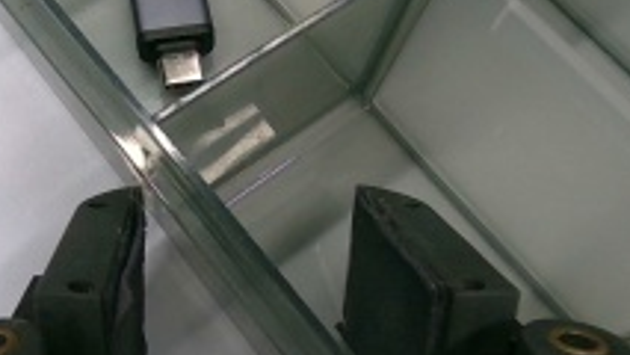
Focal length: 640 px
In this image, which is closer: the point at (462, 176) or the point at (610, 119)? -> the point at (610, 119)
I want to know how far the small dark USB adapter at (173, 13) is from the camera. Measure in centimeters. -> roughly 11.9 centimetres
Is the point at (439, 282) less than 20 centimetres from the camera? -> yes
Is the point at (504, 69) further away from the camera than the point at (241, 54)? -> no
Is the point at (255, 190) less than 20 centimetres out from the lens? -> yes
Work out how far the point at (241, 54) is from the small dark USB adapter at (173, 13). Measure in centimeters. -> roughly 1.6 centimetres
What is the distance between the camera and the point at (267, 235) (centimeters)? -> roughly 11.3 centimetres
